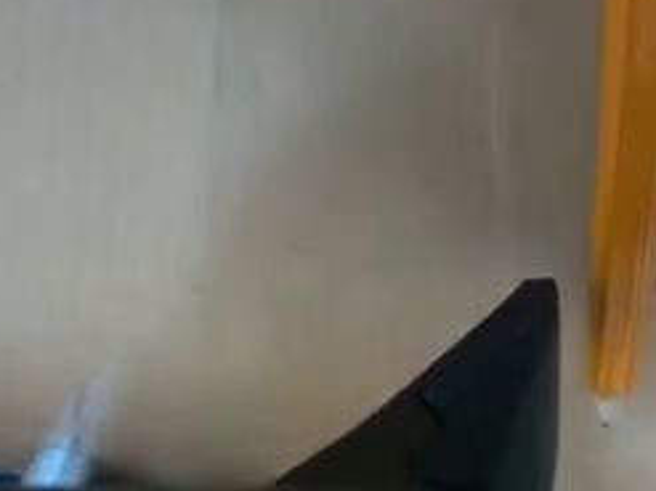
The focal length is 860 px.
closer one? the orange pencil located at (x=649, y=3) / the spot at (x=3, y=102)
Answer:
Going with the orange pencil located at (x=649, y=3).
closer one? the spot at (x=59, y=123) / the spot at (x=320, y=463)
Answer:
Going with the spot at (x=320, y=463).
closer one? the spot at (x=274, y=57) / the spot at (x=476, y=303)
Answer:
Going with the spot at (x=274, y=57).
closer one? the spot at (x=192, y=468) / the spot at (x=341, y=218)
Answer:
Going with the spot at (x=341, y=218).
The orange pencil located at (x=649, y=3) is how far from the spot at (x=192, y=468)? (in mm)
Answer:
Just about 125 mm.
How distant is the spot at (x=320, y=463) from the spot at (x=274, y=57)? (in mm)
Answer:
Approximately 41 mm.
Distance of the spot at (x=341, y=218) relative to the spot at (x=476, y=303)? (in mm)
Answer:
Roughly 22 mm in a straight line.
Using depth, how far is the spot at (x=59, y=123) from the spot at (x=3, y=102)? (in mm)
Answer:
The distance is about 6 mm.
